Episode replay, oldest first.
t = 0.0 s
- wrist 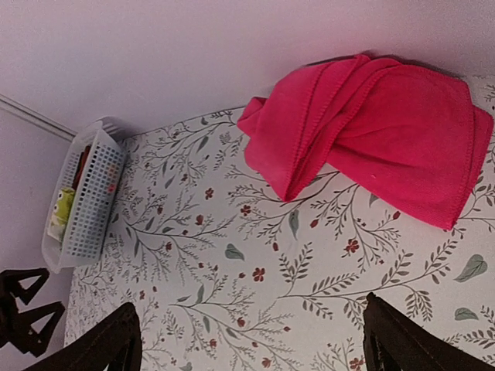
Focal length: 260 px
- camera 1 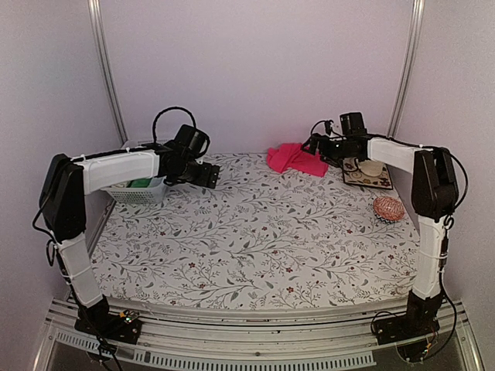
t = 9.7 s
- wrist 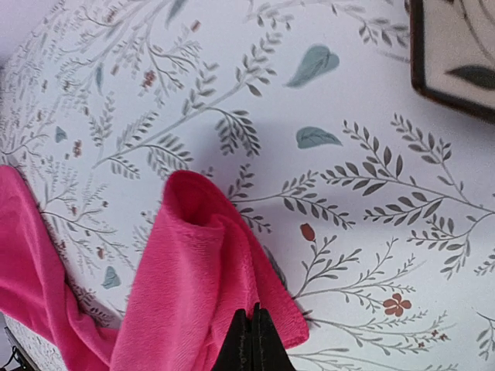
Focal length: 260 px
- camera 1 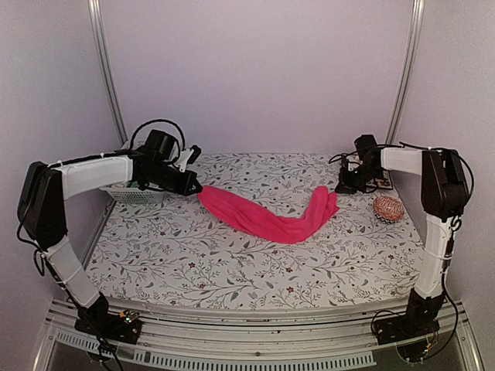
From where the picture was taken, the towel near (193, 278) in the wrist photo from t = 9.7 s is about 12.2 cm away.
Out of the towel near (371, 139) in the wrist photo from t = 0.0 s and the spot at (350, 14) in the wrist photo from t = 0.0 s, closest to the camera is the spot at (350, 14) in the wrist photo from t = 0.0 s.
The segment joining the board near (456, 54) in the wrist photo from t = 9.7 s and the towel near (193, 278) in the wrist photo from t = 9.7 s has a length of 16.6 cm.
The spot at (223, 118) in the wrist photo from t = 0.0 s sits 41.2 cm from the camera.
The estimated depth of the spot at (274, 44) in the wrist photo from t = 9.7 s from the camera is 13.4 cm.
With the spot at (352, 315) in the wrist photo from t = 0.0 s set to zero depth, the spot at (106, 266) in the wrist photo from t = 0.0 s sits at 28.9 cm.
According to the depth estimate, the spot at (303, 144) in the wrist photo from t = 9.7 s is 13.1 cm from the camera.
